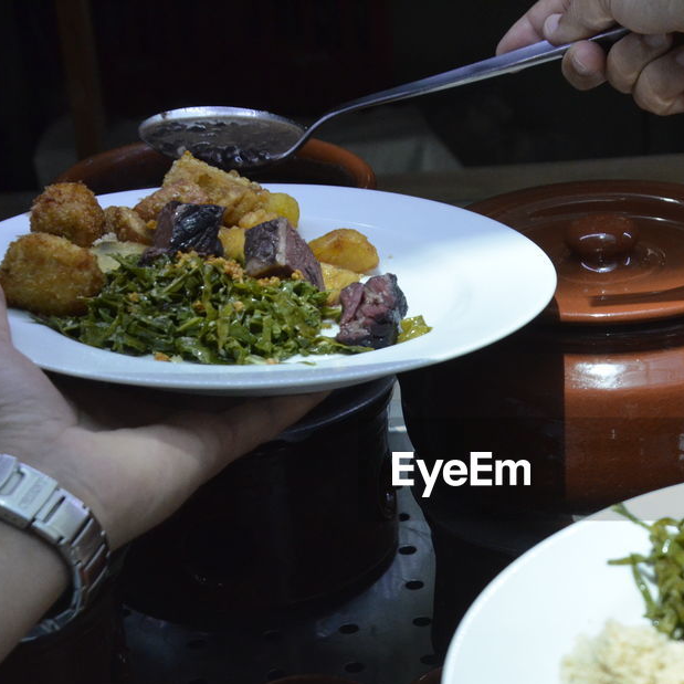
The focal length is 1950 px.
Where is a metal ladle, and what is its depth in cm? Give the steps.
Pixel: (291, 135)
Endpoints: (155, 147), (625, 33)
Size in pixels = sqrt((625 - 155)**2 + (147 - 33)**2) = 484 px
True size ~ 26.0 cm
Distance = focal length * true size / size in pixels = 1950 * 26.0 / 484 = 104.8 cm
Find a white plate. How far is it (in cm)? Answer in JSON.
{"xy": [411, 245], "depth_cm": 91.3}
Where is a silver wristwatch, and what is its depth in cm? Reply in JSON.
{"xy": [30, 515], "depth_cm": 78.1}
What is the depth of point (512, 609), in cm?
74.6
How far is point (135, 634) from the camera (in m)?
0.911
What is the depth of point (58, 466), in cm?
80.9
